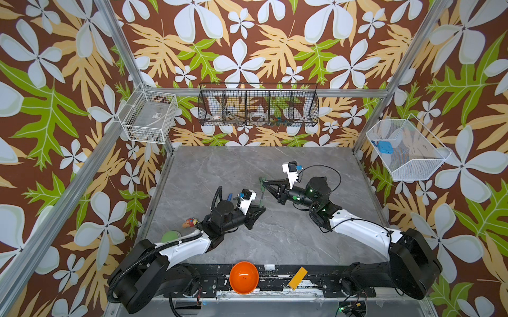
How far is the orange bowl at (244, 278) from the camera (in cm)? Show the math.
Opposite edges: (228, 278), (259, 278)
True size ≈ 11.6 cm
Apparent size = 259 - 228 = 31 px
Focal length ≈ 190 px
Depth = focal length × true size / apparent size = 190 × 11.6 / 31 = 71.1 cm
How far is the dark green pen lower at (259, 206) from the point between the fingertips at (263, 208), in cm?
3.2
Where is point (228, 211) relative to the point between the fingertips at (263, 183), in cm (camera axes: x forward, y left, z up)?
-9.3, 12.1, -8.5
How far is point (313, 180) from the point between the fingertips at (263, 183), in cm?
19.0
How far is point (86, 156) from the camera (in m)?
0.631
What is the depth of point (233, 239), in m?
0.873
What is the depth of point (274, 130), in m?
1.168
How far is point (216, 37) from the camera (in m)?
0.777
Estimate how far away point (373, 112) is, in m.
1.049
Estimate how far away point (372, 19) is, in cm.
73.5
